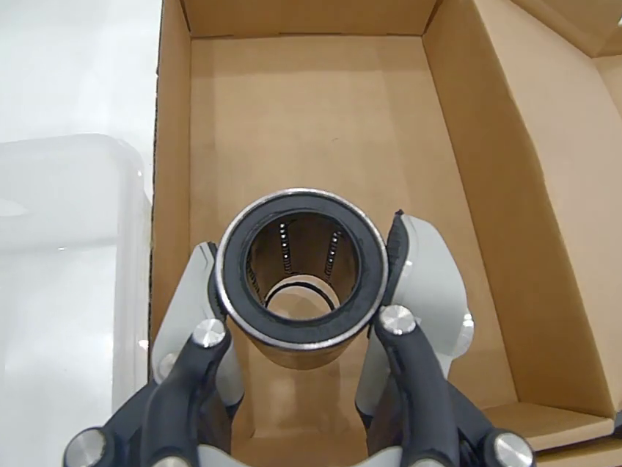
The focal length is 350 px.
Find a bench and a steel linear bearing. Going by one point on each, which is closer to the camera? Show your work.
Bench: at (40, 17), depth ≈ 29.3 cm
Steel linear bearing: at (301, 330), depth ≈ 9.9 cm
Comparison: 9.9 < 29.3
Closer: steel linear bearing
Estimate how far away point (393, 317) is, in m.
0.089
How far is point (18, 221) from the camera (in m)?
0.192
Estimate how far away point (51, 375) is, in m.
0.208
